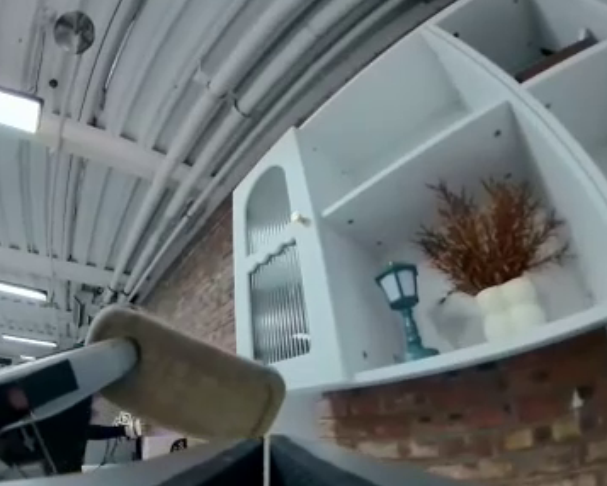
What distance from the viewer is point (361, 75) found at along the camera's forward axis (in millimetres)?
603

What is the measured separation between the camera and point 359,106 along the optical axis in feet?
2.181

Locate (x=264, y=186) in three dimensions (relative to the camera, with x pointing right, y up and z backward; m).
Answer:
(-0.107, 0.162, -0.723)

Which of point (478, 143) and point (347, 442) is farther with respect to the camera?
point (347, 442)

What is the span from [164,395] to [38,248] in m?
3.463

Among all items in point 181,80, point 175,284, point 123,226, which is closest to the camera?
point 181,80

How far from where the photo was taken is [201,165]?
1424 millimetres

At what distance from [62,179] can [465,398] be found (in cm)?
269.7

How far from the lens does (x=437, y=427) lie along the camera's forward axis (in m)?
0.464

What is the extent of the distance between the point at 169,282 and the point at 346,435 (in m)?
2.031

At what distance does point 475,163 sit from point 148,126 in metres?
1.833

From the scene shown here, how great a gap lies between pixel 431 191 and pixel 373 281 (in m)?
0.220

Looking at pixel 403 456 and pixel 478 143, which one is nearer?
pixel 478 143

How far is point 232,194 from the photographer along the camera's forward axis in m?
1.683

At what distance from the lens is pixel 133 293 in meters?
2.435

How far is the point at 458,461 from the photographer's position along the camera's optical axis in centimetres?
39.9

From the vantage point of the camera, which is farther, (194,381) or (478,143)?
(478,143)

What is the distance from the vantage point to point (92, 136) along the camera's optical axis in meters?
1.316

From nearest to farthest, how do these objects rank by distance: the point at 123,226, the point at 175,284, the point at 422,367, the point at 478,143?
the point at 422,367
the point at 478,143
the point at 175,284
the point at 123,226

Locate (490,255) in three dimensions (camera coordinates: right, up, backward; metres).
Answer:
(0.292, -0.008, -0.368)

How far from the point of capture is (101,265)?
101.58 inches

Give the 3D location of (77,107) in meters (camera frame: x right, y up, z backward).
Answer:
(-1.378, 0.966, -1.237)

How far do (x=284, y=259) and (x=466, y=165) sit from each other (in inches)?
15.64
